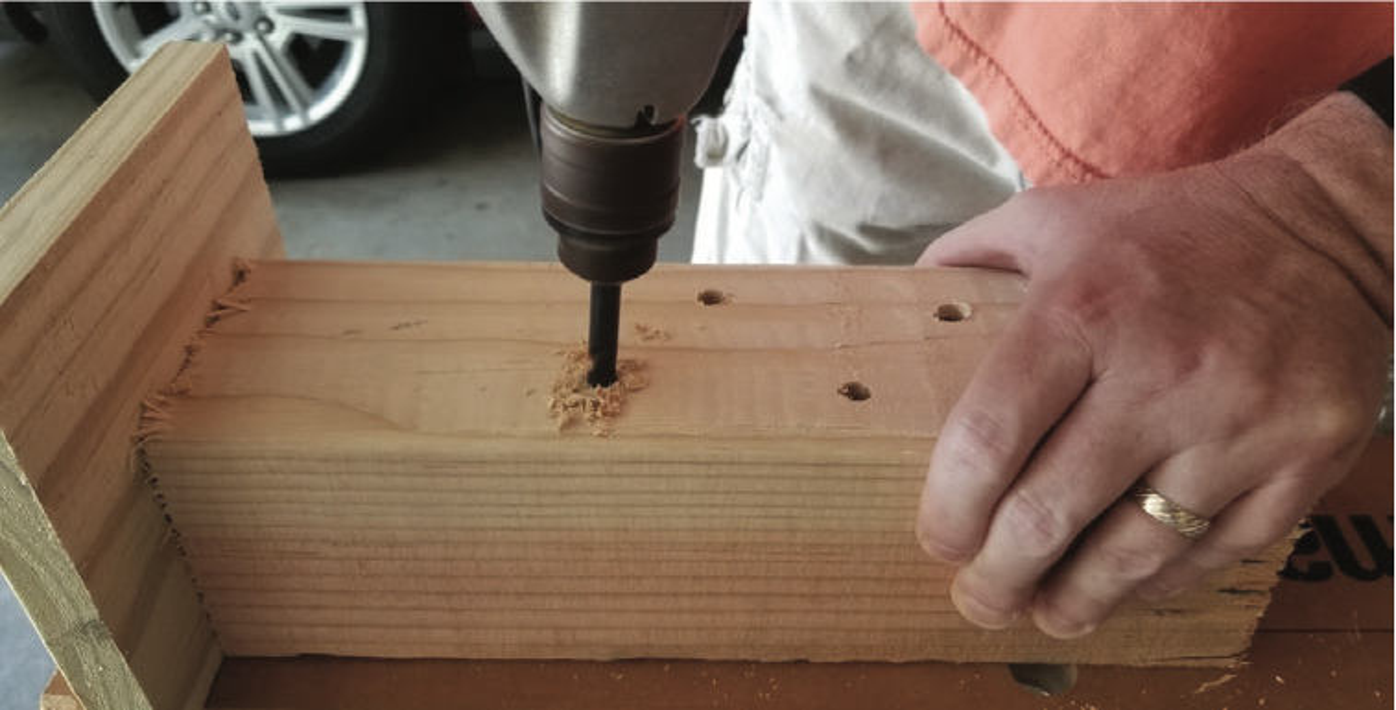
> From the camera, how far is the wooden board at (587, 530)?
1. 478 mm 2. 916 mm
1
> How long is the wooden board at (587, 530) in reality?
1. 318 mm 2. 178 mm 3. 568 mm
1
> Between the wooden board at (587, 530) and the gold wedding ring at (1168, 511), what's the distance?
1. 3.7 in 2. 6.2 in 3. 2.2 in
2
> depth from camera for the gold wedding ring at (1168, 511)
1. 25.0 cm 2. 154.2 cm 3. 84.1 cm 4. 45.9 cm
4
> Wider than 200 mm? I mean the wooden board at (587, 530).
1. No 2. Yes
1
